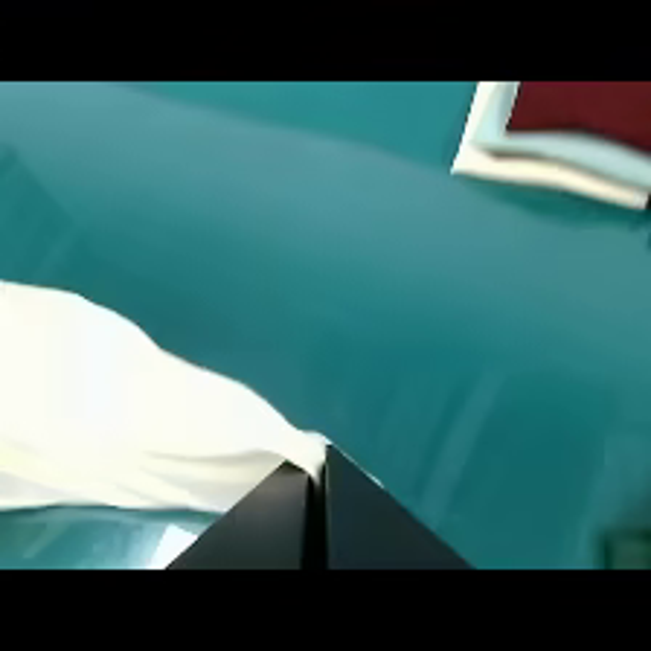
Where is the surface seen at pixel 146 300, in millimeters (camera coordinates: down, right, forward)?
(-60, -134, 654)

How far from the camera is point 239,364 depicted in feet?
2.01

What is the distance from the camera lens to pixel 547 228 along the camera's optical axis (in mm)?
632

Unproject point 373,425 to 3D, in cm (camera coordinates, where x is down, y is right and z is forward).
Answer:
(5.5, 7.8, 57.2)

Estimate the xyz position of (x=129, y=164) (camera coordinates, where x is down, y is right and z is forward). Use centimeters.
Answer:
(-21.7, -16.8, 73.1)

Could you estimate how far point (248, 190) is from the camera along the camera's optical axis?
0.69m

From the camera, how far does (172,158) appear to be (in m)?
0.73

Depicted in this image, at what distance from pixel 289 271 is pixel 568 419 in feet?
0.93

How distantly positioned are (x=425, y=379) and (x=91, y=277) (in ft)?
1.14

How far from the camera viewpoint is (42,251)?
0.70 metres

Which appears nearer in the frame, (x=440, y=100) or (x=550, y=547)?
(x=550, y=547)

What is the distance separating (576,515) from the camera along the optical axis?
0.52 meters

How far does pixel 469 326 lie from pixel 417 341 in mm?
49

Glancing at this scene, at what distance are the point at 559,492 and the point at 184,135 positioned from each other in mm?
526

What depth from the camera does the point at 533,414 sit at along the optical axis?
55.9 centimetres

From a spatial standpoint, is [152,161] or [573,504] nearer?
[573,504]

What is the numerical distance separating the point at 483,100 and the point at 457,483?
15.49 inches

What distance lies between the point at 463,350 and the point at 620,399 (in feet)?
0.43

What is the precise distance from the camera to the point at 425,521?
1.755 ft

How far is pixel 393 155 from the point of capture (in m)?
0.69

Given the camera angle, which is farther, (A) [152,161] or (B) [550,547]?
(A) [152,161]
